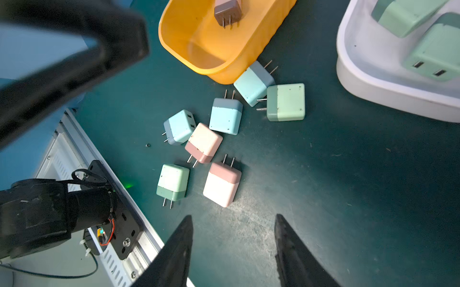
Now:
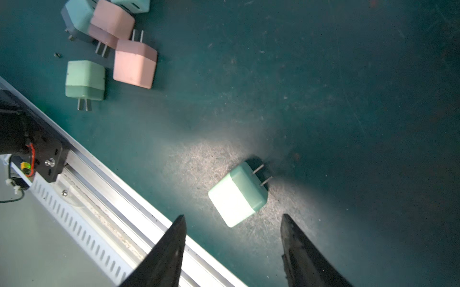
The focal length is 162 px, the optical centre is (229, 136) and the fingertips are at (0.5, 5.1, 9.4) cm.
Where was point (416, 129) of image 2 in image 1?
out of view
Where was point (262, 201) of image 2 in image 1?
out of view
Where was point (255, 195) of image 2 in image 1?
out of view
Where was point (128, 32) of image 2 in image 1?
[216, 150]
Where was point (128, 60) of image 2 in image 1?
[219, 184]
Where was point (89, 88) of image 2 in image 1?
[178, 193]
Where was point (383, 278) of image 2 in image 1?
out of view
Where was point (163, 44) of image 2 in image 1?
[246, 166]
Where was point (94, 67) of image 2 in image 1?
[184, 173]
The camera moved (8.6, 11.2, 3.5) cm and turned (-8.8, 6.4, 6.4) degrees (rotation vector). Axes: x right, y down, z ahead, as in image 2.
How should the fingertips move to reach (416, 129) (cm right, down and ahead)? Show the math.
Same point in image 1: out of view, so can't triangulate
Depth ≈ 13.7 cm
Right of the camera = (x - centre x) * depth / focal length = (416 - 229) * 13.7 / 162 = 15.8 cm
Down from the camera = (y - centre y) * depth / focal length = (129 - 136) * 13.7 / 162 = -0.6 cm
Offset = (right, down, depth) - fingertips = (15.8, -0.6, 13.7) - (0.5, 5.1, 9.4) = (15.3, -5.7, 4.3) cm
Would closing now pinch that exact spot? no
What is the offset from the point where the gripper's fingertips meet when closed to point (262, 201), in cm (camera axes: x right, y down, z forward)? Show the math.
Same point in image 1: out of view, so can't triangulate
Depth ≈ 14.8 cm
Right of the camera ≈ 3.1 cm
Down from the camera ≈ 5.6 cm
Offset = (right, down, depth) - fingertips = (3.1, 5.6, 14.8) - (0.5, 5.1, 9.4) = (2.6, 0.5, 5.4) cm
Would closing now pinch that exact spot? no
